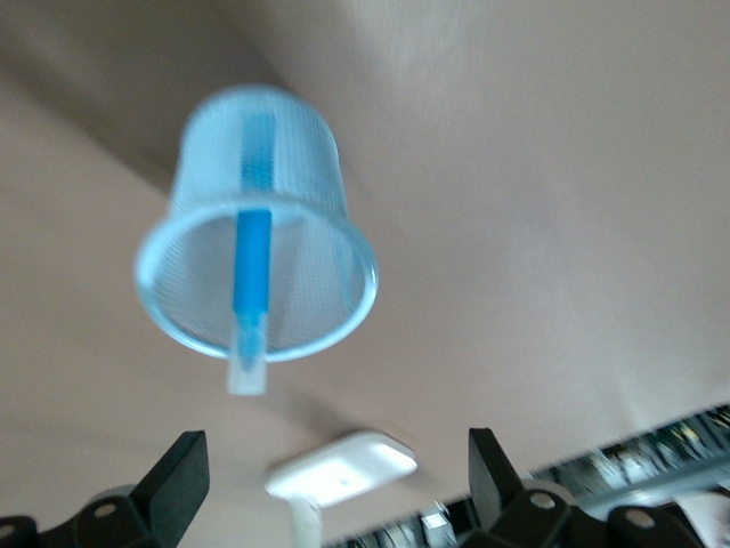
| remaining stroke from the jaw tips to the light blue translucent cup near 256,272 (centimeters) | 3 |
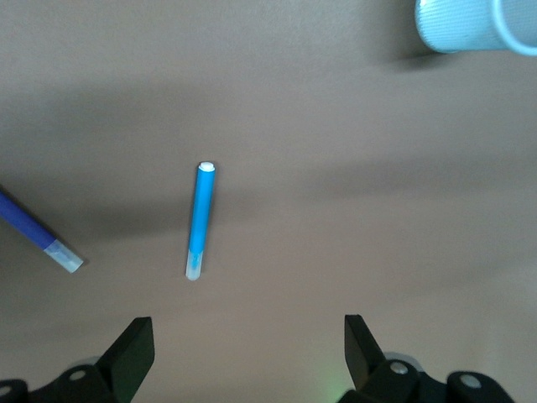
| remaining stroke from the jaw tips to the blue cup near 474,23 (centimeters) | 8 |
